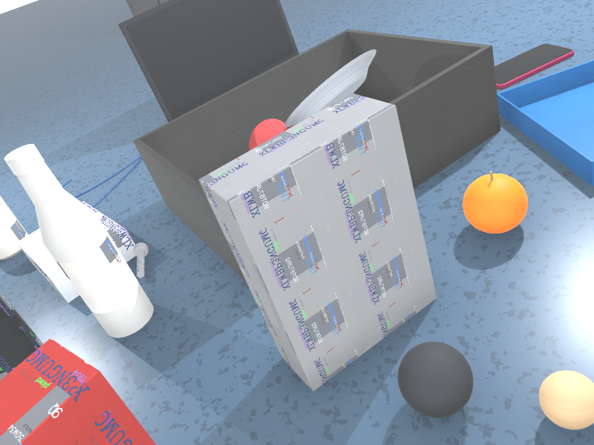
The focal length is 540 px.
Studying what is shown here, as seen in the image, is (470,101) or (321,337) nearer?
(321,337)

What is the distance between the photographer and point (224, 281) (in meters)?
0.650

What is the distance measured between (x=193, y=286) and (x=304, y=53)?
0.431 metres

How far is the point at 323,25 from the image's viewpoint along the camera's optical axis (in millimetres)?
1406

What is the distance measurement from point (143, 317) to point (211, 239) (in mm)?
124

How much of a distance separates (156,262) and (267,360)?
26.9 cm

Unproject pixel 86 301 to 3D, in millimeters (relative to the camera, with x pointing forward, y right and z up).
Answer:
(597, -231, -87)

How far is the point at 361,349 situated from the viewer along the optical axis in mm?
495

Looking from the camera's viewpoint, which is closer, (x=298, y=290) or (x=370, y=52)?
(x=298, y=290)

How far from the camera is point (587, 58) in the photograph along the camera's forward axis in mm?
829

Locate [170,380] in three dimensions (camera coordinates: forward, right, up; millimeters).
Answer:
(544, -127, -159)

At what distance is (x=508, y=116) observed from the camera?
2.443 ft

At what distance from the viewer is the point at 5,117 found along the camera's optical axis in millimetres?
1627

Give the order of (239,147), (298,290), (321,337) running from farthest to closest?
1. (239,147)
2. (321,337)
3. (298,290)

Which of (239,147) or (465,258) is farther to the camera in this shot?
(239,147)

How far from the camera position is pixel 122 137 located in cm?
117.1

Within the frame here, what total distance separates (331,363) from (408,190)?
0.165 meters

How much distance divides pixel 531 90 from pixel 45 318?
28.52 inches

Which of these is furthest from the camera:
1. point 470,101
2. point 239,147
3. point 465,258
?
point 239,147

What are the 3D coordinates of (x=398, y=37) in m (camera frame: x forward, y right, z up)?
(0.799, 0.149, 0.272)

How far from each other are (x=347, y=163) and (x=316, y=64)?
52.5cm

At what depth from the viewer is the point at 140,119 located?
1.232 metres

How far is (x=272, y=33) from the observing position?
118.3 centimetres
